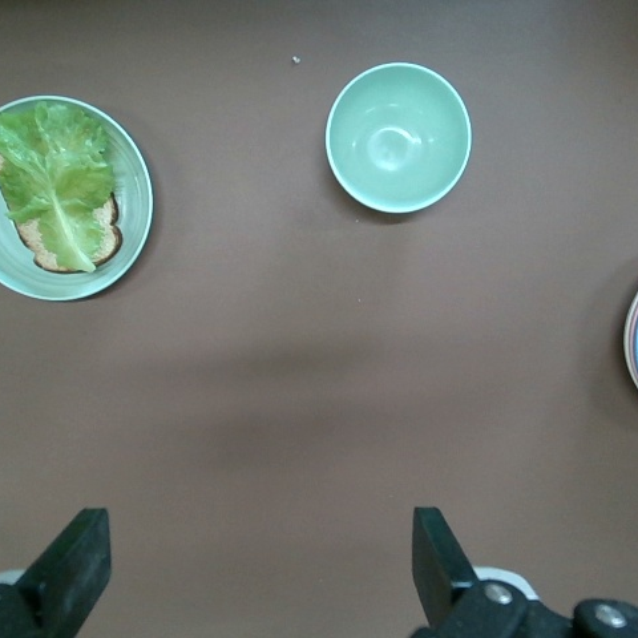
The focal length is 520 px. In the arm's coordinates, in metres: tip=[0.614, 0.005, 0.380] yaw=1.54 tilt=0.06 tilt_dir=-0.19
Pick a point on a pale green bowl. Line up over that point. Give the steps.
Pale green bowl: at (399, 125)
Spot straight below the gripper: (289, 331)
Offset right in the image ≈ 0.112 m
Offset up in the image ≈ 0.205 m
Image right, in the arm's axes = (cos(yaw), sin(yaw)) = (cos(1.54), sin(1.54)) = (0.031, 1.000)
Image up, in the arm's axes = (-sin(yaw), cos(yaw)) = (-1.000, 0.031)
Move = offset right × image right + offset up × image up = 0.112 × (0.031, 1.000) + 0.205 × (-1.000, 0.031) = (-0.202, 0.118) m
Goal = tip + move = (0.614, 0.005) + (-0.202, 0.118) = (0.412, 0.123) m
Length of the move = √((-0.202)² + 0.118²) = 0.234 m
Lined up before the move (within 0.02 m)? 0.234 ≥ 0.02, so no
